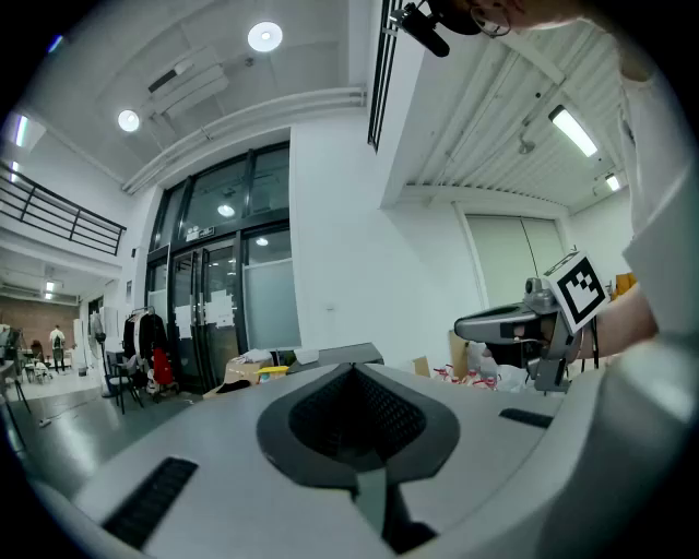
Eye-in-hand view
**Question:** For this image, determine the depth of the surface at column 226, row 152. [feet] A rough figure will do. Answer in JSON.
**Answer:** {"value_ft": 8}

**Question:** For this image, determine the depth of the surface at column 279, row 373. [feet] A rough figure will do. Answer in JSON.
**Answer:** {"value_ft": 4}

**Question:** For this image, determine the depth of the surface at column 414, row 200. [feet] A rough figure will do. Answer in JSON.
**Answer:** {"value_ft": 7}

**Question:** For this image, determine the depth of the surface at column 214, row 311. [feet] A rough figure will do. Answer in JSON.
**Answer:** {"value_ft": 7}

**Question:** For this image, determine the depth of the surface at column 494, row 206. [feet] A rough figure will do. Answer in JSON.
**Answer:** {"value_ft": 7}

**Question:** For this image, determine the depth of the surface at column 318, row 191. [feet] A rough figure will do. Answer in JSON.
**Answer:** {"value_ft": 7}

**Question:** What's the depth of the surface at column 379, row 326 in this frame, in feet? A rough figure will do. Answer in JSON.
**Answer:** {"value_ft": 6}

